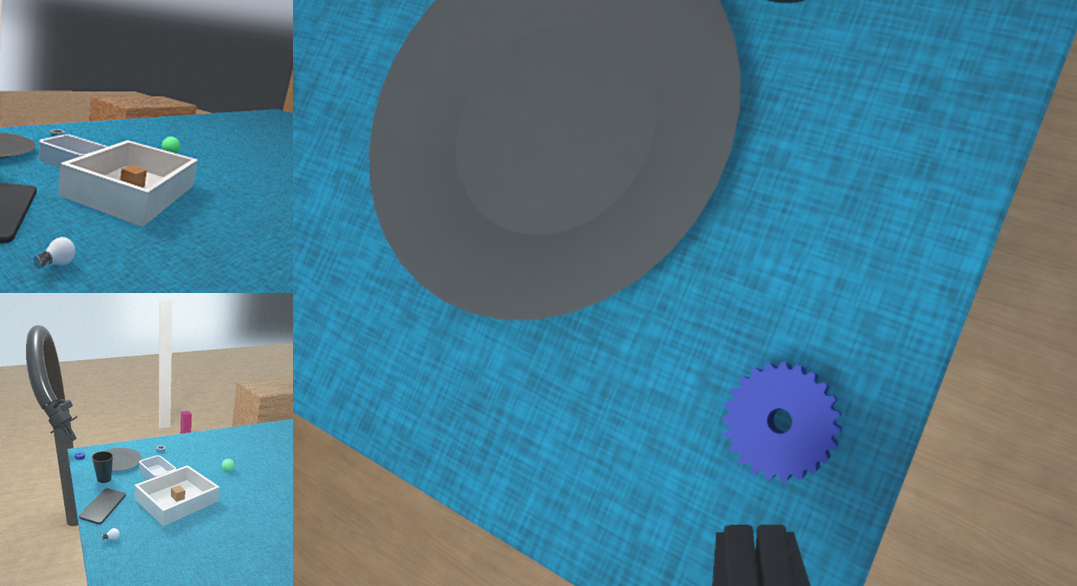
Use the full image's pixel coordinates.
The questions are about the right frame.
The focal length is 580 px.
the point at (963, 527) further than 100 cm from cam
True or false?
False.
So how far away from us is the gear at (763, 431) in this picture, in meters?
0.19 m.
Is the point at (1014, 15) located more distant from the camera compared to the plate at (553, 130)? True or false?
False.
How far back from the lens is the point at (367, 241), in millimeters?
267 mm.
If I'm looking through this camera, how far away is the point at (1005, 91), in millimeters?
194 mm.
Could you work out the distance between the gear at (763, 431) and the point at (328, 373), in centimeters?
20 cm.
